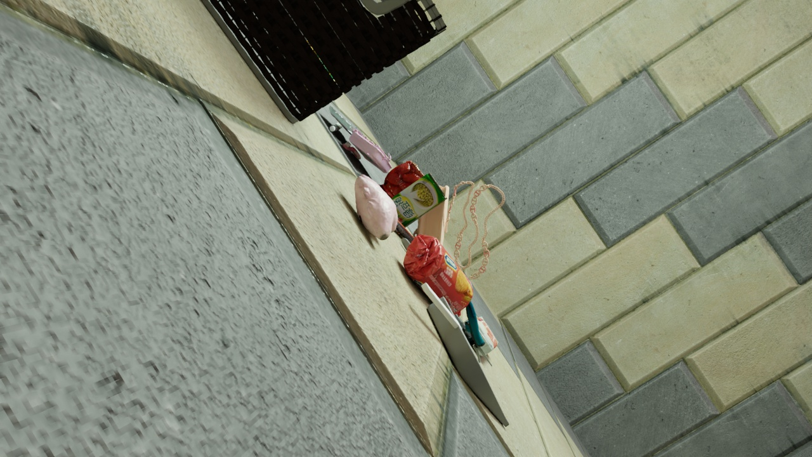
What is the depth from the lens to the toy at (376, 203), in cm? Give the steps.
Edges: (354, 184), (395, 230)
Physical span across the view: about 8.7 cm
Span in pixels = sqrt((395 - 354)^2 + (230 - 184)^2) = 62 px
Focal length: about 580 px
Distance = focal length * physical span / span in pixels = 580 * 8.7 / 62 = 81.4 cm
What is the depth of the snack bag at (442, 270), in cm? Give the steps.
Edges: (407, 246), (472, 298)
Physical span across the view: about 13.6 cm
Span in pixels = sqrt((472 - 407)^2 + (298 - 246)^2) = 83 px
Distance = focal length * physical span / span in pixels = 580 * 13.6 / 83 = 95.0 cm
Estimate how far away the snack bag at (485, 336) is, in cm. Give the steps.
Edges: (482, 317), (480, 355)
Physical span across the view: about 8.0 cm
Span in pixels = sqrt((482 - 480)^2 + (355 - 317)^2) = 38 px
Distance = focal length * physical span / span in pixels = 580 * 8.0 / 38 = 122.1 cm
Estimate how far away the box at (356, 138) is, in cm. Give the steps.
Edges: (328, 107), (392, 168)
Physical span across the view: about 19.4 cm
Span in pixels = sqrt((392 - 328)^2 + (168 - 107)^2) = 88 px
Distance = focal length * physical span / span in pixels = 580 * 19.4 / 88 = 127.9 cm
